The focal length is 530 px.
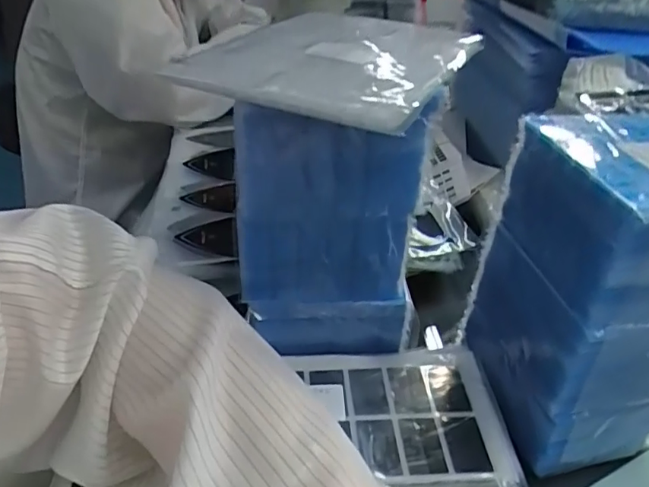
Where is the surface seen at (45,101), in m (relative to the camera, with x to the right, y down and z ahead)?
(-0.473, -0.241, 0.908)

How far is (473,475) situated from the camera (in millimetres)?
329

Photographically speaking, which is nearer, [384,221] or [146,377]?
[146,377]

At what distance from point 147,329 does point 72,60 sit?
80.0 centimetres

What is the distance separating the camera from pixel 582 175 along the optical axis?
282 millimetres

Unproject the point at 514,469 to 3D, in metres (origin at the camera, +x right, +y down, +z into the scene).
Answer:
(0.120, 0.143, 0.339)

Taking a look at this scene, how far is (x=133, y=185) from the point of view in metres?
1.021

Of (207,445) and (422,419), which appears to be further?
(422,419)

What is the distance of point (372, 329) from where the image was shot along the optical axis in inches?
15.81

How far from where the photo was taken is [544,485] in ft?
1.155

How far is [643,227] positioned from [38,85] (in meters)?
0.961

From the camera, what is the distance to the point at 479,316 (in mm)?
411

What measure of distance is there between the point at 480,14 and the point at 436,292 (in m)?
0.399

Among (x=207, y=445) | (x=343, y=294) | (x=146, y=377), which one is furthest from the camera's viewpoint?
(x=343, y=294)

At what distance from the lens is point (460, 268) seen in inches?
20.09

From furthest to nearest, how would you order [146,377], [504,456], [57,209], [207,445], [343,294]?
[343,294]
[504,456]
[57,209]
[146,377]
[207,445]

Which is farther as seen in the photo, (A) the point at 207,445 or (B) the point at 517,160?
(B) the point at 517,160

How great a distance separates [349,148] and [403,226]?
0.077 meters

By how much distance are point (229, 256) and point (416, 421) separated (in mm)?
215

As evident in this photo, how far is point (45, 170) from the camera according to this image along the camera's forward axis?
1.056 m

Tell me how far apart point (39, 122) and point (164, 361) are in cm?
87.5

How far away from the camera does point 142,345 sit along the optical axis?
10.45 inches

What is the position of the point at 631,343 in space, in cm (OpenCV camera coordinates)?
(17.1, 5.5, 29.7)
